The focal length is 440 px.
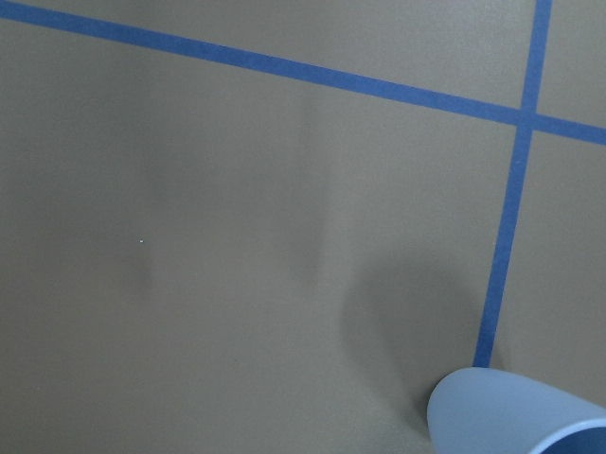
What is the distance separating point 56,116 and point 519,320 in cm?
29.3

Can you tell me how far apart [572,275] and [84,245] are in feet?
0.941

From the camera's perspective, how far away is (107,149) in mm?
248

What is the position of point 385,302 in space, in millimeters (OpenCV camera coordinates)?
(48, 43, 258)

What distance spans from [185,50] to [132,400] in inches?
7.90

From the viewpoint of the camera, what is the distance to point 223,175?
0.252 m

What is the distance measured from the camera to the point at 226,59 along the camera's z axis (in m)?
0.252

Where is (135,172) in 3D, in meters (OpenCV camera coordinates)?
(-0.095, -0.032, 0.249)

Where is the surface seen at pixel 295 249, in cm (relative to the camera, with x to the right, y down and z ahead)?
(-0.4, 1.1, 25.5)

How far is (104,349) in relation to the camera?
0.247 metres

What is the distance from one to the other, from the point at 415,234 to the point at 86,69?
21.0 cm

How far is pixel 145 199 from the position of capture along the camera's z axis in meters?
0.249

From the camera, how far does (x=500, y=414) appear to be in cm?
19.0

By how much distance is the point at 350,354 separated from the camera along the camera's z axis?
257mm

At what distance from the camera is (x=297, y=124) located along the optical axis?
0.836 ft

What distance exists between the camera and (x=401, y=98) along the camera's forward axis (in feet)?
0.850

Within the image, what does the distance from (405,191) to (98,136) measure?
0.179 m

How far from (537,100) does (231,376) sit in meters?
0.244
